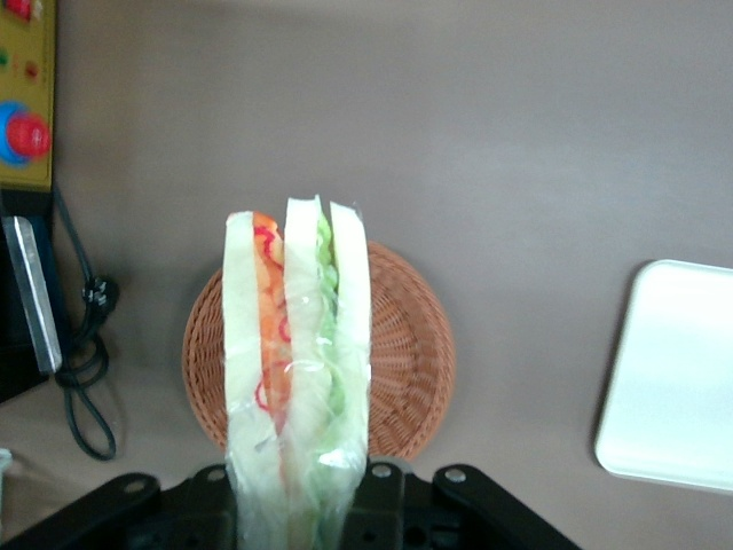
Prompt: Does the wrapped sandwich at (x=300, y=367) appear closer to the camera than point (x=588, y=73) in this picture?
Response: yes

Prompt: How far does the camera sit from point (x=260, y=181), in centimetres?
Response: 50.5 centimetres

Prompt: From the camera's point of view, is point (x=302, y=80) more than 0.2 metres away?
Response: yes

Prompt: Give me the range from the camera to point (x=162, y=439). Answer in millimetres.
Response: 552 millimetres

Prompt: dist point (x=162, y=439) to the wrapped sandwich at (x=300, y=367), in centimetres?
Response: 51.5 centimetres

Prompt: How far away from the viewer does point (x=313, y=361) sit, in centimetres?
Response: 13.0 centimetres

